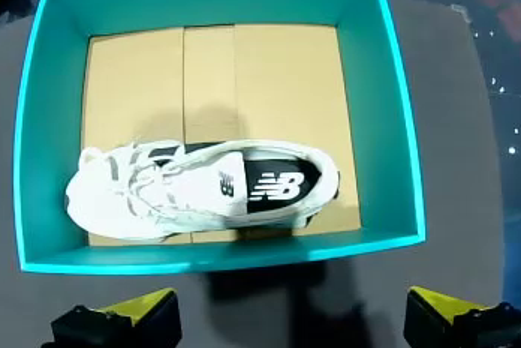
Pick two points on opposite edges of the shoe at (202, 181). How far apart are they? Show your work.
Physical size ≈ 7.5 cm
Opposite edges: (202, 146), (203, 230)
Size in pixels = √((203 - 202)² + (230 - 146)²) = 84 px
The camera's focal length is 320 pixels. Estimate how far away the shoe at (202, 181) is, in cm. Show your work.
Depth = focal length × physical size / size in pixels = 320 × 7.5 / 84 = 28.6 cm
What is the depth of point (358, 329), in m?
0.391
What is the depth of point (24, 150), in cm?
21.5
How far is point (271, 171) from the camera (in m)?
0.336
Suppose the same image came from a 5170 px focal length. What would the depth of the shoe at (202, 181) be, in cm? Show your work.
Depth = focal length × physical size / size in pixels = 5170 × 7.5 / 84 = 461.6 cm
